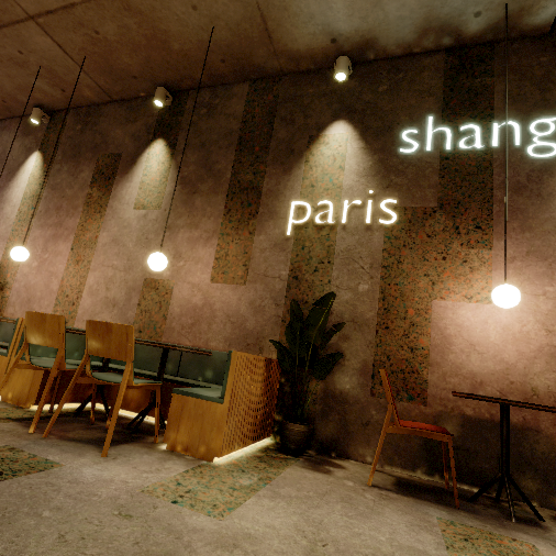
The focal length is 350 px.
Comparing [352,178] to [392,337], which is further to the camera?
[352,178]

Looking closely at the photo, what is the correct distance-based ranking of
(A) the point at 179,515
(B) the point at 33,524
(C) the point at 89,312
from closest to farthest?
(B) the point at 33,524
(A) the point at 179,515
(C) the point at 89,312

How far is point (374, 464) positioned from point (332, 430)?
83 centimetres

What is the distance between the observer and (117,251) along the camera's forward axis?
16.2 ft

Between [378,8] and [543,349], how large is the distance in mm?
3789

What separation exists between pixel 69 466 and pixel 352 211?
343 centimetres

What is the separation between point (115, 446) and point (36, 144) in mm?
6142

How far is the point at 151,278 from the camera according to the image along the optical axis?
4609 mm

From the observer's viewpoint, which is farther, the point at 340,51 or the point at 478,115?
the point at 340,51

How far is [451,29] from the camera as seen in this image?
13.1ft

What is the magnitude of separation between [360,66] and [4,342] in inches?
246

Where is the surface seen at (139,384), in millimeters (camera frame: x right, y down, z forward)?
(-1035, 787, 2550)

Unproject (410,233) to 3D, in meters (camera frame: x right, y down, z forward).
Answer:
(1.38, -0.46, 3.76)

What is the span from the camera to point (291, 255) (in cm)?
409

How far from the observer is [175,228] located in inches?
186

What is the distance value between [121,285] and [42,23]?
3602 millimetres

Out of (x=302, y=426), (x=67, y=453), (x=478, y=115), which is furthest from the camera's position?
(x=478, y=115)

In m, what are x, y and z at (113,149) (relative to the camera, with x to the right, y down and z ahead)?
(-2.64, -2.05, 5.53)

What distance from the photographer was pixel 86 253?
200 inches

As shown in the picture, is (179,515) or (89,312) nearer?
(179,515)

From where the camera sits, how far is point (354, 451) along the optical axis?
3341 mm

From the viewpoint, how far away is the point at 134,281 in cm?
467

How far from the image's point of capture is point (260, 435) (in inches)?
129
